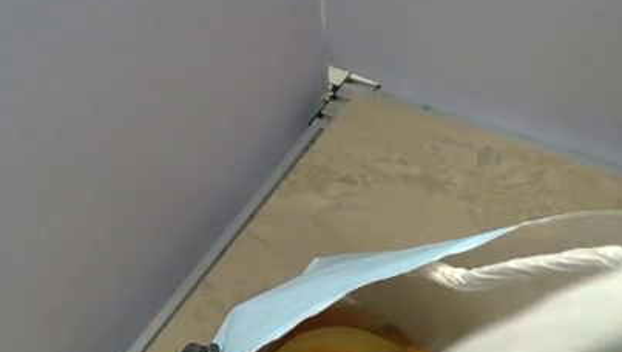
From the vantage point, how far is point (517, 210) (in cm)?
57.9

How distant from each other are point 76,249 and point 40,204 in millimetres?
56

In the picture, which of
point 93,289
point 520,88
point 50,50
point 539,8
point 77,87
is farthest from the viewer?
point 520,88

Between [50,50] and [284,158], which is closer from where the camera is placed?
[50,50]

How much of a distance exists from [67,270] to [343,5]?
36.2 cm

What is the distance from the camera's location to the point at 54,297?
1.540 feet

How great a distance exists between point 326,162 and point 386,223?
0.301 feet

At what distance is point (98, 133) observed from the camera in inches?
18.07

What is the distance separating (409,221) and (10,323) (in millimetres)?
332

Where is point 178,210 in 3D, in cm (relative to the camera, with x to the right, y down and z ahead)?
(-11.6, 3.1, 57.0)

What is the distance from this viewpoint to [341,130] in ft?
2.19

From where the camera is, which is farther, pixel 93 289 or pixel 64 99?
pixel 93 289

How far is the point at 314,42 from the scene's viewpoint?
0.69m

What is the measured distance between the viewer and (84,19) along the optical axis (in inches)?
16.38

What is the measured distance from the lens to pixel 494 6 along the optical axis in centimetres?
57.2

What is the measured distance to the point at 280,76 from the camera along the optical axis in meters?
0.65

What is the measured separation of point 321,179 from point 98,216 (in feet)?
0.72

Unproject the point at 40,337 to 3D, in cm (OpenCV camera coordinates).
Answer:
(-20.0, 11.9, 46.8)

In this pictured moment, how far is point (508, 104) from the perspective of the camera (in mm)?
634

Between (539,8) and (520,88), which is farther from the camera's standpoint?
(520,88)

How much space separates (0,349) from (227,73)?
286 mm

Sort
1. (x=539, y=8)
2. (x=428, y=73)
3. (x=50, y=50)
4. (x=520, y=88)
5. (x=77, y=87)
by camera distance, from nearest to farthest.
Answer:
(x=50, y=50) < (x=77, y=87) < (x=539, y=8) < (x=520, y=88) < (x=428, y=73)

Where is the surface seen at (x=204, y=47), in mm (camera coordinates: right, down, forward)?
(-85, -100, 533)
